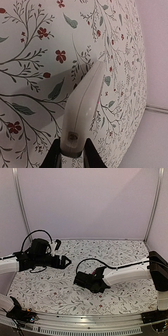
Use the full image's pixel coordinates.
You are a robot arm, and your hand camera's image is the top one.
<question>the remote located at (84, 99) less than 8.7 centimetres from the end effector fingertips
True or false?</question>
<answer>True</answer>
